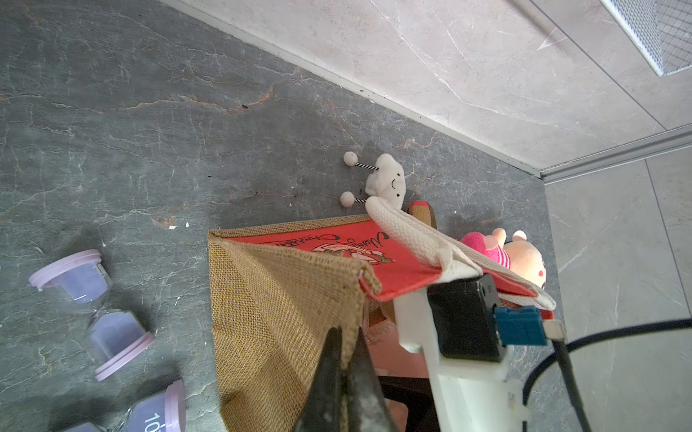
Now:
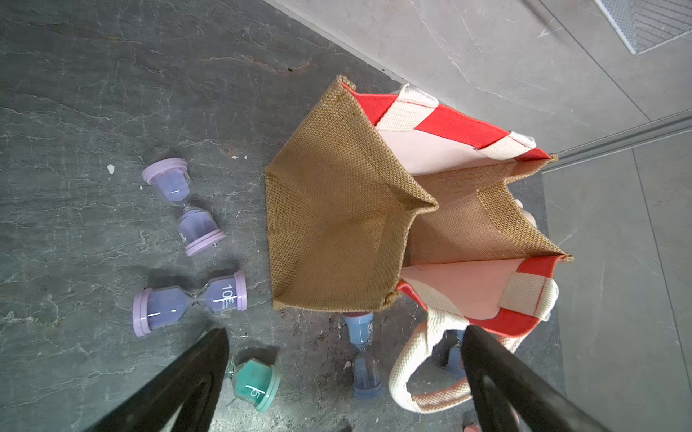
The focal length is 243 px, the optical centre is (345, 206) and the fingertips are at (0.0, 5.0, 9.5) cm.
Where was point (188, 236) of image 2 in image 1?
[99, 354]
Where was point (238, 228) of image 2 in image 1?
[178, 319]
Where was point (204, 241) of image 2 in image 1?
[121, 359]
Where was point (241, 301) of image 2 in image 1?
[171, 429]
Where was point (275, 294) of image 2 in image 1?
[225, 400]
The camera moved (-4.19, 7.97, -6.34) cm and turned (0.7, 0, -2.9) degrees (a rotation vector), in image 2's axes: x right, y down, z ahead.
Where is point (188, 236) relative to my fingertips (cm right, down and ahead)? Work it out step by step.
Same point in image 1: (99, 354)
Lens distortion: small
Without the rotation = (99, 354) rotated by (-0.7, 0, 2.9) degrees = (90, 345)
Shift in y = 345 - 236 = 109 px
Pixels from centre = 345 - 206 = 139 px
Depth = (focal length * move down - pixels from centre * move ahead) / shift = (243 * 7.97 - 139 * (-6.34)) / 109 = (1936.71 - (-881.26)) / 109 = 2817.97 / 109 = 25.9 cm
Right of the camera ~ -16.8 cm
Down from the camera ~ 3.0 cm
Offset = (right, down, depth) - fingertips = (-16.8, 3.0, 25.9) - (0.0, 5.0, 9.5) = (-16.8, -2.0, 16.4) cm
If I closed now, would that point be between the fingertips? no
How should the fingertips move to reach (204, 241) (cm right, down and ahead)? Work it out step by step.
Same point in image 1: (121, 359)
Lens distortion: small
Without the rotation = (121, 359) rotated by (-0.7, 0, 2.9) degrees = (112, 352)
Shift in y = 352 - 241 = 111 px
Pixels from centre = 352 - 206 = 146 px
Depth = (focal length * move down - pixels from centre * move ahead) / shift = (243 * 7.97 - 146 * (-6.34)) / 111 = (1936.71 - (-925.64)) / 111 = 2862.35 / 111 = 25.8 cm
Right of the camera ~ -15.0 cm
Down from the camera ~ 3.4 cm
Offset = (right, down, depth) - fingertips = (-15.0, 3.4, 25.8) - (0.0, 5.0, 9.5) = (-15.0, -1.6, 16.3) cm
If I closed now, would that point be between the fingertips? no
